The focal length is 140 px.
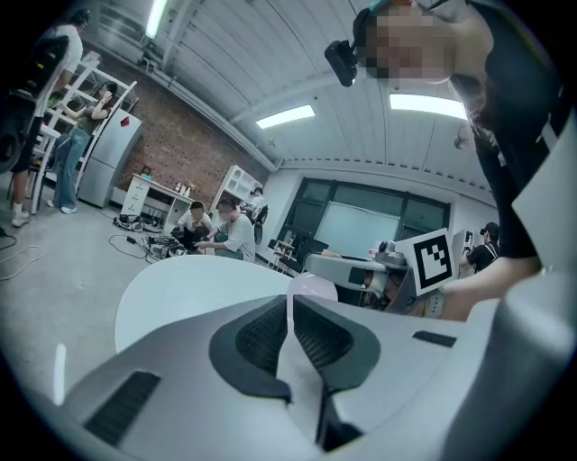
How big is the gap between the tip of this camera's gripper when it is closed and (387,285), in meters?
0.120

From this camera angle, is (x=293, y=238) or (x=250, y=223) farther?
(x=293, y=238)

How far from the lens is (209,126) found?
2419 mm

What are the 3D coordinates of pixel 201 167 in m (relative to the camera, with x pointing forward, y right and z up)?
(2.632, -1.994, 1.439)

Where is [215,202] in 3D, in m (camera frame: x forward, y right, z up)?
(2.994, -1.746, 0.666)

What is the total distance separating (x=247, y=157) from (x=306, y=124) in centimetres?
194.3

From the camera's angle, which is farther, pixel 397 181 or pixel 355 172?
pixel 355 172

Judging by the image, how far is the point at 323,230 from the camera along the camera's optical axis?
10.281ft

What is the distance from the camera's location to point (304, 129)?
233.7 cm

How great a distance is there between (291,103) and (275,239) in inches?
116.30

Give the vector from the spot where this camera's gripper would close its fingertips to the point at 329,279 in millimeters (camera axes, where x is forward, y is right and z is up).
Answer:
(58, 45, -12)

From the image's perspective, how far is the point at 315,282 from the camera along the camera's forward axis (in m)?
0.187

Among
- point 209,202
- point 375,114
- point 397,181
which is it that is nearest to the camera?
point 375,114

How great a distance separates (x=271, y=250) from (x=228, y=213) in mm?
1956

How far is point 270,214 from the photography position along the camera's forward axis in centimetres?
361.0

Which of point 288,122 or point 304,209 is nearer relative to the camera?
point 288,122

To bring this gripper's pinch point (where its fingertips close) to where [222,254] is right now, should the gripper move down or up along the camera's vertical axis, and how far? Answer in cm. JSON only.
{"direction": "down", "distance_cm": 21.3}

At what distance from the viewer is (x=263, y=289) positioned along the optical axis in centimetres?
34.1

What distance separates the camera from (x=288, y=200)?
3.510 metres

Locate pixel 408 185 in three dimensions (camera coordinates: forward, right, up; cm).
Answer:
(206.3, 232.1, 87.3)

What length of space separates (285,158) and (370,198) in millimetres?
2594

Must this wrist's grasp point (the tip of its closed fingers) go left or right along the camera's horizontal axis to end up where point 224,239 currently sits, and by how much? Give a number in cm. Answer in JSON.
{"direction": "left", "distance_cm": 84.8}

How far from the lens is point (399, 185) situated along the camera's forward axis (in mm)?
2221

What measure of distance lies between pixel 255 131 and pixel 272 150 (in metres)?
0.787

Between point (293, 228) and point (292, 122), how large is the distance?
2.432m

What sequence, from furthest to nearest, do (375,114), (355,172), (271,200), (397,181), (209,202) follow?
(271,200) → (209,202) → (355,172) → (397,181) → (375,114)

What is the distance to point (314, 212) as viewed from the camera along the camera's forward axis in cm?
339.9
